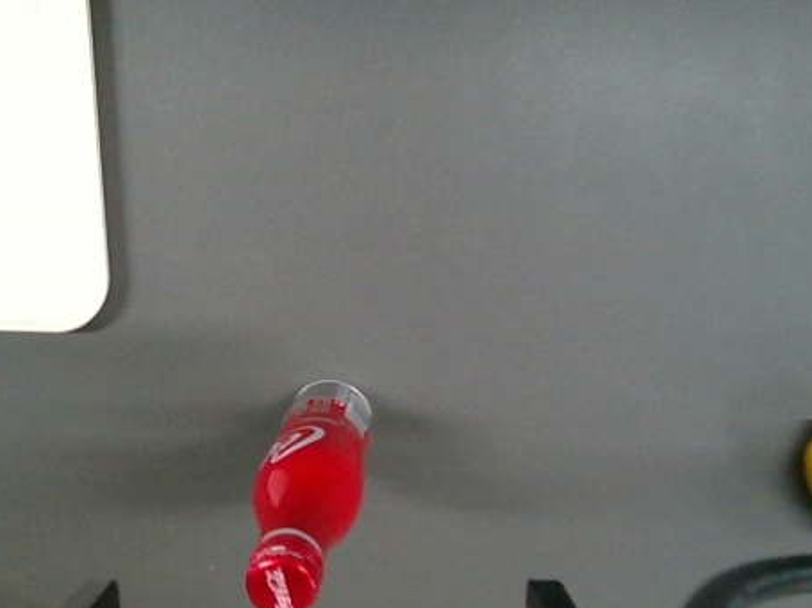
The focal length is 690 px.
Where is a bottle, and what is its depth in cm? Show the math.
Location: (311, 473)
Opposite edges: (257, 475), (353, 521)
Size in pixels = √((353 − 257)² + (521 − 475)²) = 106 px
Real size ≈ 5.0 cm
Depth = focal length × real size / size in pixels = 690 × 5.0 / 106 = 32.5 cm
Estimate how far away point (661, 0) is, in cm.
36.8
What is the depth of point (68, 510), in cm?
44.8
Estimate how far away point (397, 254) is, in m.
0.40
